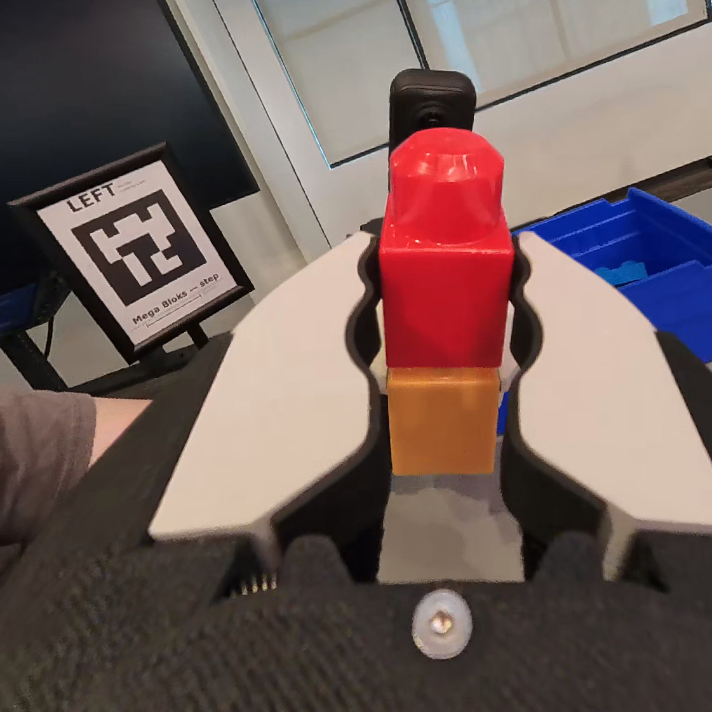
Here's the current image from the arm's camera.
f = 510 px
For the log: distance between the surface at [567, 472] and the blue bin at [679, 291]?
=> 14.3 inches
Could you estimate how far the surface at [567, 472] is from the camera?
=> 2.7 inches
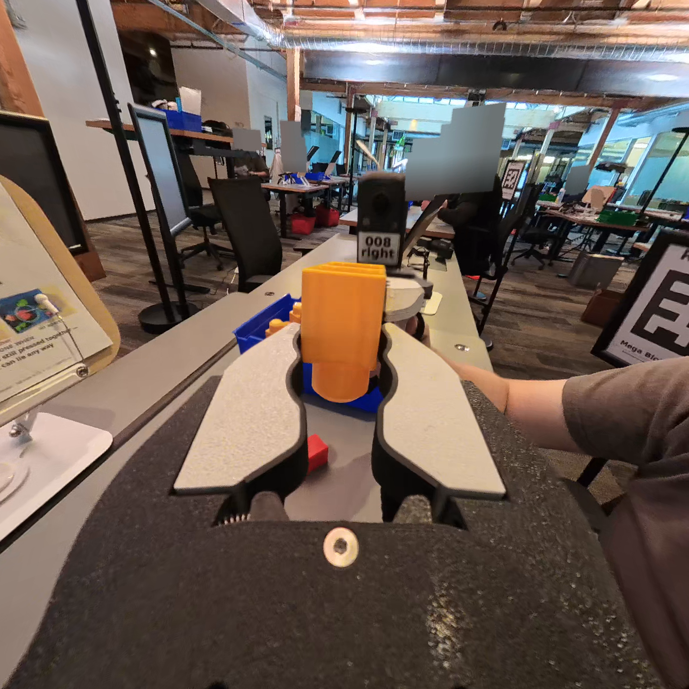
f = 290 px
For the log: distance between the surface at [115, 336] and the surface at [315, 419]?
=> 12.2 inches
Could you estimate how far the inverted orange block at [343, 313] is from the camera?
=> 4.5 inches
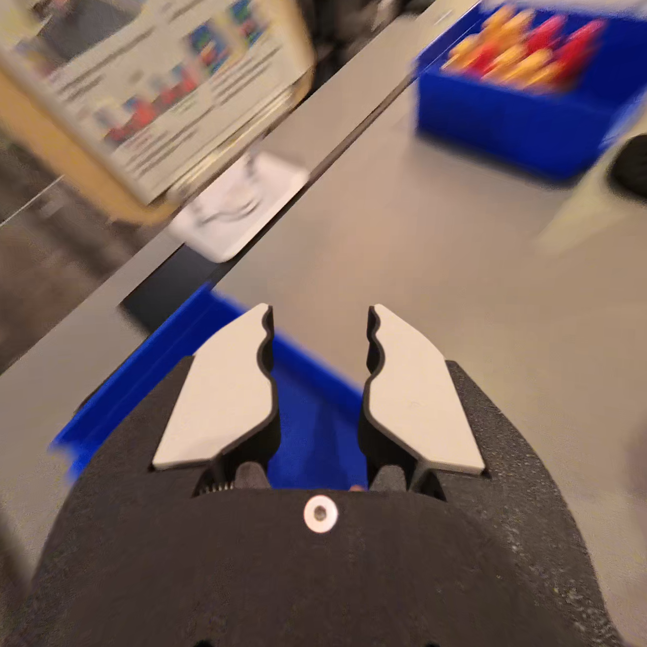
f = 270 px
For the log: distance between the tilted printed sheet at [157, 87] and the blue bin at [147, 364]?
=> 11.4 inches
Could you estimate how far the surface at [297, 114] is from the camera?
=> 22.8 inches
